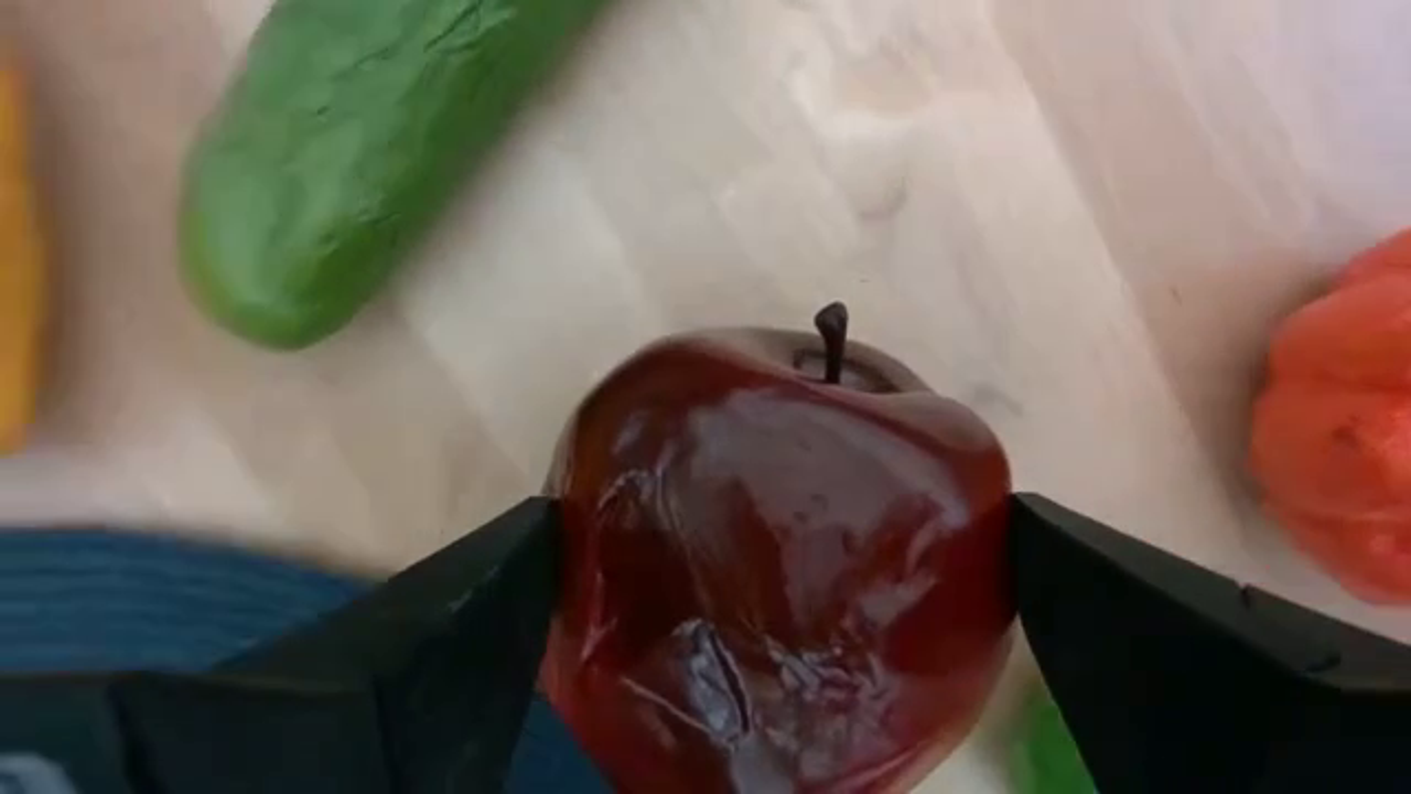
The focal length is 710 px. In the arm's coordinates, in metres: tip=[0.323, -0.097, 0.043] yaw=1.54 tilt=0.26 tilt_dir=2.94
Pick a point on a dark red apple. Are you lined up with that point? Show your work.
Dark red apple: at (785, 550)
Where the gripper would land: (777, 521)
Offset right in the picture ≈ -0.002 m
Offset up in the picture ≈ 0.001 m
Picture right, in the arm's axes = (cos(yaw), sin(yaw)) = (cos(1.54), sin(1.54)) = (0.031, 1.000)
Picture up, in the arm's axes = (-sin(yaw), cos(yaw)) = (-1.000, 0.031)
Move = offset right × picture right + offset up × picture up = -0.002 × (0.031, 1.000) + 0.001 × (-1.000, 0.031) = (-0.001, -0.002) m
Goal = tip + move = (0.323, -0.097) + (-0.001, -0.002) = (0.322, -0.099) m
Distance to move = √((-0.001)² + (-0.002)²) = 0.002 m
Lined up (within 0.02 m)? 0.002 < 0.02, so yes
